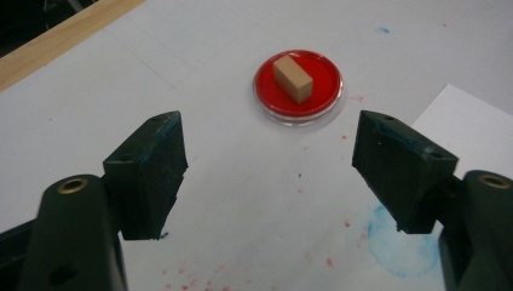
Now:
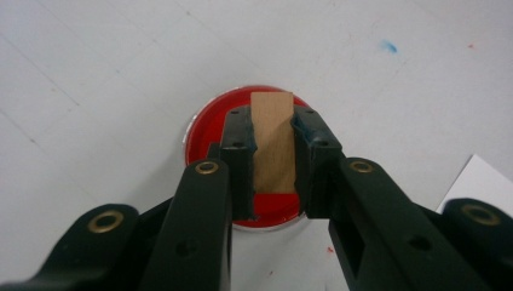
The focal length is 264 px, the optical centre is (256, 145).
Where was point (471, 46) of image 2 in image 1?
[444, 25]
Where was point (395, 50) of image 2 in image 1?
[387, 31]
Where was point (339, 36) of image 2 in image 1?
[348, 27]
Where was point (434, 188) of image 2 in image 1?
[418, 104]
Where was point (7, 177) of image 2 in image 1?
[161, 103]
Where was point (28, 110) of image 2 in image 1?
[171, 74]
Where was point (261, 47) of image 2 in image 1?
[299, 37]
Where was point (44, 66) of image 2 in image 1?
[178, 54]
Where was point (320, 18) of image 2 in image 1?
[335, 19]
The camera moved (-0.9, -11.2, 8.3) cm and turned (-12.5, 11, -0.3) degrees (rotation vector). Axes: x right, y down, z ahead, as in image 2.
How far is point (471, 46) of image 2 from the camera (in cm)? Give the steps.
Match in image 1: (444, 25)
Lens distortion: small
With the camera's turn undone = (444, 25) rotated by (12.5, -11, 0.3) degrees = (394, -33)
Shift in y = -33 - 46 = -79 px
Pixels from centre = -33 - 145 = -178 px
Depth = (focal length × move down - pixels from centre × move ahead) / shift = (264 × (-11.2) - (-178) × 8.3) / (-79) = (-2956.8 - (-1477.4)) / (-79) = -1479.4 / (-79) = 18.7 cm
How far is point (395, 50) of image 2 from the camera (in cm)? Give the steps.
Match in image 1: (387, 31)
Lens distortion: small
With the camera's turn undone = (387, 31) rotated by (12.5, -11, 0.3) degrees = (341, -32)
Shift in y = -32 - 50 = -82 px
Pixels from centre = -32 - 145 = -177 px
Depth = (focal length × move down - pixels from centre × move ahead) / shift = (264 × (-11.2) - (-177) × 8.3) / (-82) = (-2956.8 - (-1469.1)) / (-82) = -1487.7 / (-82) = 18.1 cm
